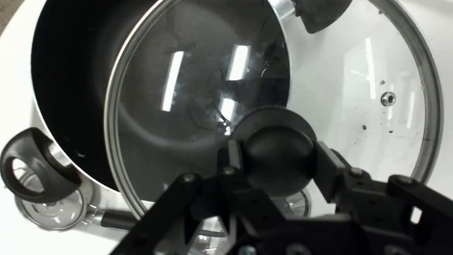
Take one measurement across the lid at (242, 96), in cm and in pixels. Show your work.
Actual size: about 24.0 cm
Edges: (105, 114), (437, 73)
Size in the image = sqrt((437 - 105)^2 + (114 - 73)^2) = 335 px
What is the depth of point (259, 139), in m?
0.152
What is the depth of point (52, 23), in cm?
26.3
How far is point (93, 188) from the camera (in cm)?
39.1
